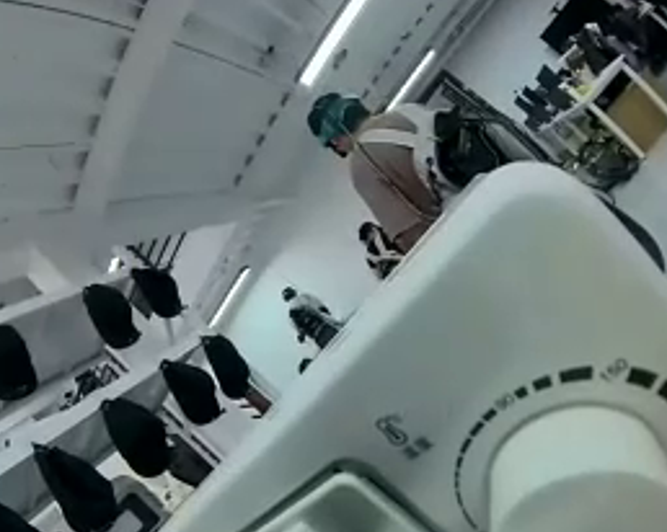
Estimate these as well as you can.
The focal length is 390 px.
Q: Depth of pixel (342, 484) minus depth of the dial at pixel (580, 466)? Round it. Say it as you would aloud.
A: three centimetres
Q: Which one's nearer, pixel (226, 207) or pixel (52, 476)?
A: pixel (52, 476)
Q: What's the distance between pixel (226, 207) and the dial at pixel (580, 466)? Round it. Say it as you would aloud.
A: three hundred ninety-three centimetres
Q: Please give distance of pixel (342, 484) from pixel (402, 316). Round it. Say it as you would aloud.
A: five centimetres
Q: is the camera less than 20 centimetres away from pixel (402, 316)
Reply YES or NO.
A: YES
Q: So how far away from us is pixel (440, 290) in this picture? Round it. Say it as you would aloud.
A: seven centimetres
